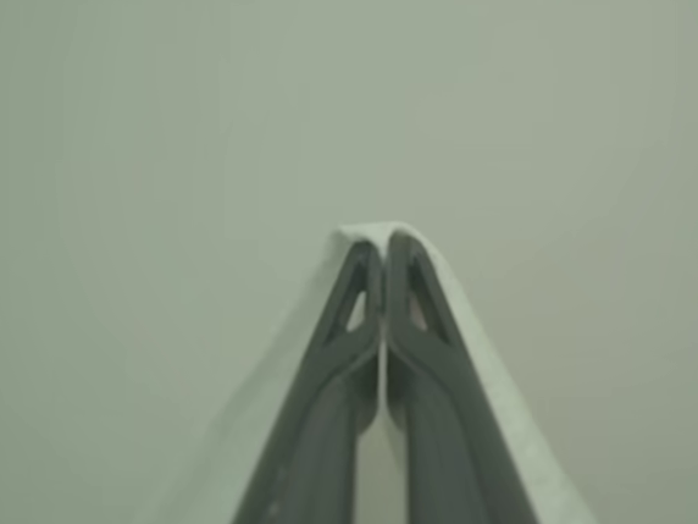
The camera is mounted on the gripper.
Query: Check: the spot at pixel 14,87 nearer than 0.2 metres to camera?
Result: no
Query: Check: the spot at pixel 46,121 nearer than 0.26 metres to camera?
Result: no
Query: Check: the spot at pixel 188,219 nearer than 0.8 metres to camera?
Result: yes
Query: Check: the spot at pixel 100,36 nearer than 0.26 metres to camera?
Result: no
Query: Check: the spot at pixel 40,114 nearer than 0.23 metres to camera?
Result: no
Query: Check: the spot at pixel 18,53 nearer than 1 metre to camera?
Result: yes
